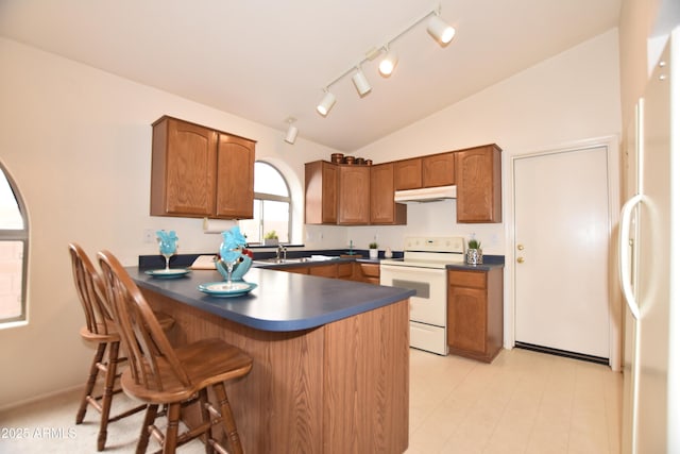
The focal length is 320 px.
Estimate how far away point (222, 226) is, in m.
3.154
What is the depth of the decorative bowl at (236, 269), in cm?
168.7
